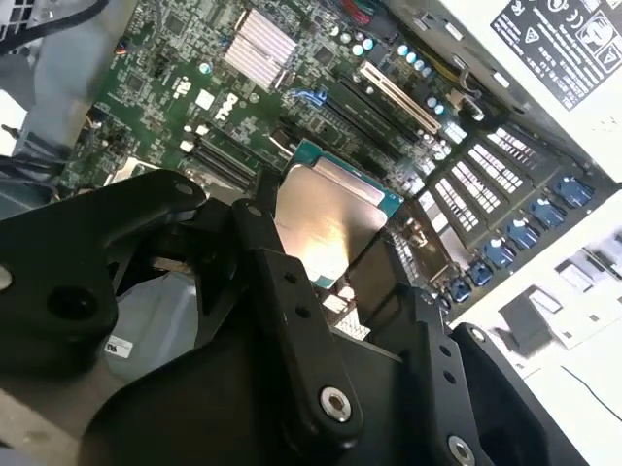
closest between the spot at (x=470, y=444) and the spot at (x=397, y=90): the spot at (x=470, y=444)
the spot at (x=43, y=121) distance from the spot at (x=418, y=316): 385 millimeters
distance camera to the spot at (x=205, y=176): 360 millimeters
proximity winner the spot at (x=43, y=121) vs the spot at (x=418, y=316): the spot at (x=418, y=316)
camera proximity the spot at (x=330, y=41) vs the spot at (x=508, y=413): the spot at (x=508, y=413)
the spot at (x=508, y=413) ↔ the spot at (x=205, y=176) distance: 320 millimeters
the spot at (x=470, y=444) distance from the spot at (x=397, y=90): 292 millimeters
